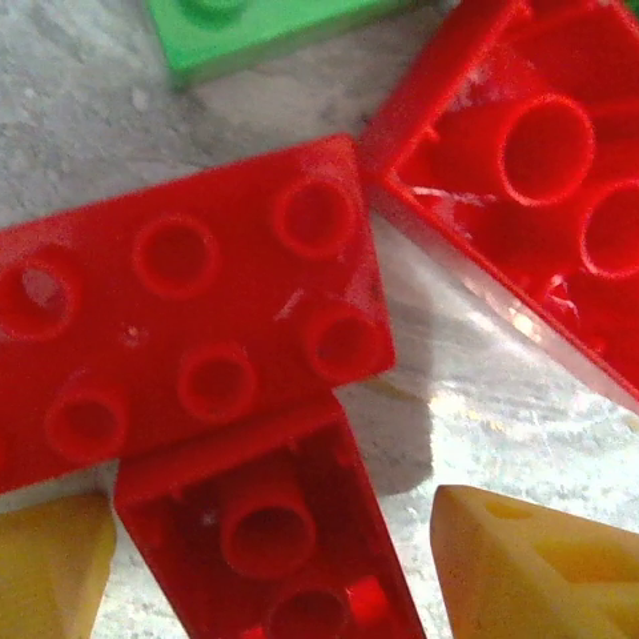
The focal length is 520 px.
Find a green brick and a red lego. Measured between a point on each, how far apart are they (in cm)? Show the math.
Green brick: at (212, 39), depth ≈ 5.5 cm
Red lego: at (256, 525), depth ≈ 7.5 cm
Difference across the image ≈ 5.9 cm
Depth difference = 7.5 - 5.5 = 2.0 cm
Total distance = √(difference across the image² + depth difference²) = √(5.9² + 2.0²) = 6.2 cm
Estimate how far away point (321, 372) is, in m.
0.07
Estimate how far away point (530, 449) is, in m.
0.10
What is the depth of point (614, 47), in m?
0.06
